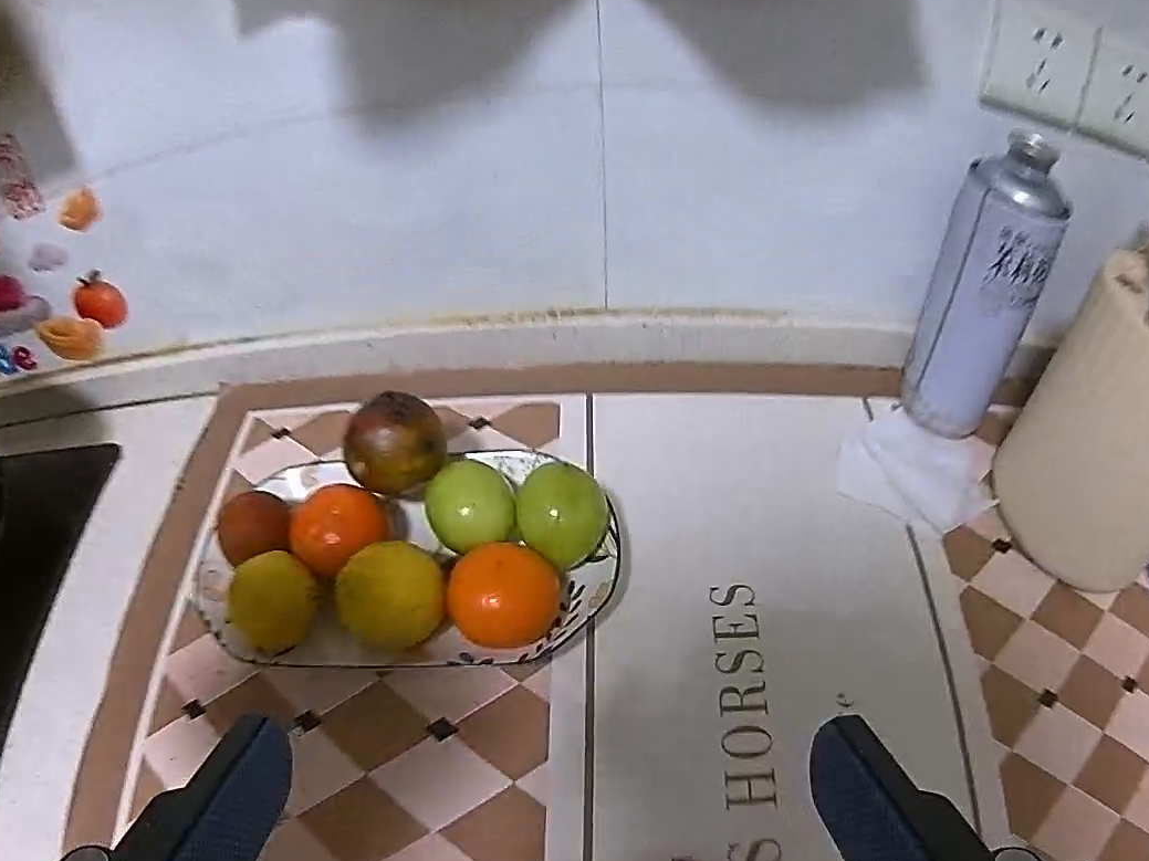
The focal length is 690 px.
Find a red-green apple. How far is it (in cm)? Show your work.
Position in the image: (394, 440)
Endpoints: (357, 481), (430, 407)
Size in the image = √((430 − 357)² + (481 − 407)²) = 104 px
Actual size ≈ 6.4 cm
Distance from the camera = focal length × actual size ÷ size in the image = 690 × 6.4 ÷ 104 = 42.5 cm
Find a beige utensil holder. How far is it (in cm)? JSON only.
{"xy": [1127, 442], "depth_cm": 30.4}
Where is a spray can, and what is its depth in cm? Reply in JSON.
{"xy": [983, 284], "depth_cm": 37.4}
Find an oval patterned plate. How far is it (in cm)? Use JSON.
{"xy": [604, 580], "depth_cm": 39.8}
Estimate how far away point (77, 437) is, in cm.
55.8
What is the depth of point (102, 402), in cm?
57.4
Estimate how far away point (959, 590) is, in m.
0.402
